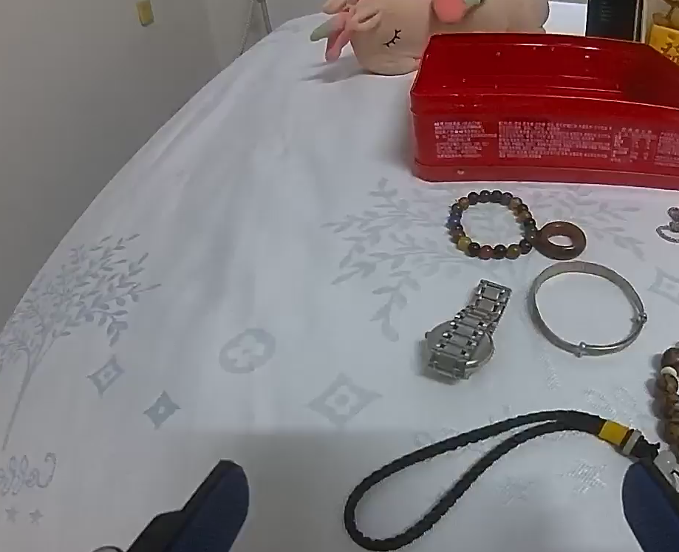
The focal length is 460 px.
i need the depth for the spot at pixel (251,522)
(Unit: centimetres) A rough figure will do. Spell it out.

Seventeen centimetres

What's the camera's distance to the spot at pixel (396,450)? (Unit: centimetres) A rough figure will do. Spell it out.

Eighteen centimetres

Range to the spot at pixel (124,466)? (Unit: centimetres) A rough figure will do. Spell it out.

Twenty-one centimetres

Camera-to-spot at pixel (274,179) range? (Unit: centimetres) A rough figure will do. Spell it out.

Thirty-nine centimetres

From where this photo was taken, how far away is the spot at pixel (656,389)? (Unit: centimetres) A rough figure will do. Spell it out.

Sixteen centimetres

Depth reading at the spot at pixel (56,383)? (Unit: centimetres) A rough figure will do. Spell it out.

Twenty-seven centimetres

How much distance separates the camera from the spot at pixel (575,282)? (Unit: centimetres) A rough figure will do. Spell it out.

Twenty-two centimetres

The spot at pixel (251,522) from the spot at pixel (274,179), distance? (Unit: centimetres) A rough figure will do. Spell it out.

Twenty-nine centimetres

